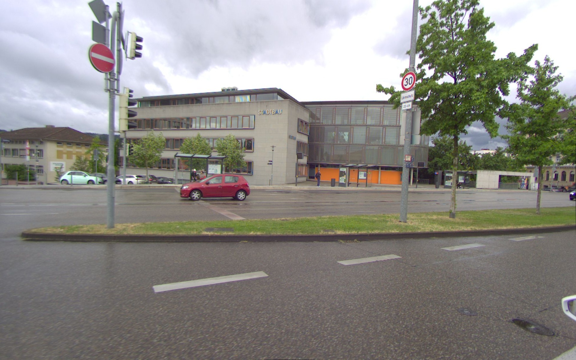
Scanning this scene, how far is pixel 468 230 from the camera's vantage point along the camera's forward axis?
8636 mm

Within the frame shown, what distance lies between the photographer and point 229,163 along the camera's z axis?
120ft

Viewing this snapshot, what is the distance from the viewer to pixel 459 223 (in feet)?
30.6

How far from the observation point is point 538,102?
45.1 ft

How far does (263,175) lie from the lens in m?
42.3

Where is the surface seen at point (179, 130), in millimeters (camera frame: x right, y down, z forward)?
(-17934, -8035, 48033)

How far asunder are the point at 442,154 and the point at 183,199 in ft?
186

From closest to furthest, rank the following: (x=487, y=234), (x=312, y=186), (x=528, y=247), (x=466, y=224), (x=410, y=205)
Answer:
(x=528, y=247), (x=487, y=234), (x=466, y=224), (x=410, y=205), (x=312, y=186)

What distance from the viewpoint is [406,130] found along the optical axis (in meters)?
9.84

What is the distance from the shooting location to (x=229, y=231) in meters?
7.21

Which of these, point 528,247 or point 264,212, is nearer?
point 528,247

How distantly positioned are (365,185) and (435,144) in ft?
105

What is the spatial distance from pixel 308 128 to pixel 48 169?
185 ft

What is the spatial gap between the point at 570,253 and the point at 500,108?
5.62 m

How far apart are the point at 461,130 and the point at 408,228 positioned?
517 cm

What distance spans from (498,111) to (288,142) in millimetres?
32557

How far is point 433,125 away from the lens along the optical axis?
11431 mm

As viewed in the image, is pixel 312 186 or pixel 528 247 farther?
pixel 312 186

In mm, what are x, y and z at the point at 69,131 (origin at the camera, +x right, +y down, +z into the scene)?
(-50813, -11232, 68044)

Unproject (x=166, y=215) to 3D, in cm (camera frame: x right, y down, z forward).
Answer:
(-421, 107, 1001)

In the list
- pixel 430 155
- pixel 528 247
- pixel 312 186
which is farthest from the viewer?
pixel 430 155

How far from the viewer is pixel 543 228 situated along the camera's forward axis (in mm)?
9703

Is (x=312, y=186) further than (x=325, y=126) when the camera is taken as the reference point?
No
